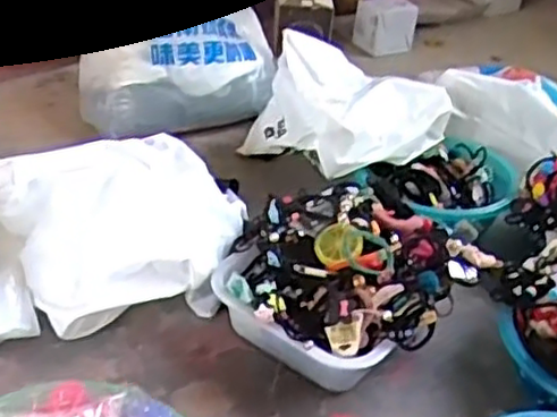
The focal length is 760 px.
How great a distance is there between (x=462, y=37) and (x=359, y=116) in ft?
2.99

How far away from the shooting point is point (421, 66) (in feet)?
5.36

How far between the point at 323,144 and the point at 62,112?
50.4 centimetres

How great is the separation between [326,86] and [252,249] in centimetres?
28.2

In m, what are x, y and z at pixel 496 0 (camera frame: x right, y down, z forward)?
(0.567, -0.543, 1.953)

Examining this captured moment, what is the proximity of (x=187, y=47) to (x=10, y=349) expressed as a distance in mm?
569

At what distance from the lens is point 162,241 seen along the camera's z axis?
87.2 centimetres

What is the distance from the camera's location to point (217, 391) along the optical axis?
0.80 meters

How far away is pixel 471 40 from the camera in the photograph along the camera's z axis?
1837mm

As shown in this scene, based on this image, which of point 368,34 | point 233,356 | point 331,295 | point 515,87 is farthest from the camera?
point 368,34

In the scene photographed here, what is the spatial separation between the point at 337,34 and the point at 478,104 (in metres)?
0.61

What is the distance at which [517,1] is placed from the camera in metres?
2.00

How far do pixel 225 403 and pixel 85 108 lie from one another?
0.59 m

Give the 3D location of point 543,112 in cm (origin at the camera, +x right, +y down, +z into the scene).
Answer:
(41.2, -14.9, 116.1)

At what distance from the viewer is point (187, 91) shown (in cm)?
120.7

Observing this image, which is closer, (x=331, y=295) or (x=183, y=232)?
(x=331, y=295)

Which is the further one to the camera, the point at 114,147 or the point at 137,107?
the point at 137,107

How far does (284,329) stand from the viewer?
0.76 metres

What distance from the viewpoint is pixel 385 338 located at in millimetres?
771

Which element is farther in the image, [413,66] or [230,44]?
[413,66]

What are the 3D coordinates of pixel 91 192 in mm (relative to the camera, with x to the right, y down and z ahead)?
(-217, -19, 890)

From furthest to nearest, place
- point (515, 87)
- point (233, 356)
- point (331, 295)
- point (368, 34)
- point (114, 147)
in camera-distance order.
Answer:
1. point (368, 34)
2. point (515, 87)
3. point (114, 147)
4. point (233, 356)
5. point (331, 295)

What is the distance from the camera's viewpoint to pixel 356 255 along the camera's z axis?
79.6cm
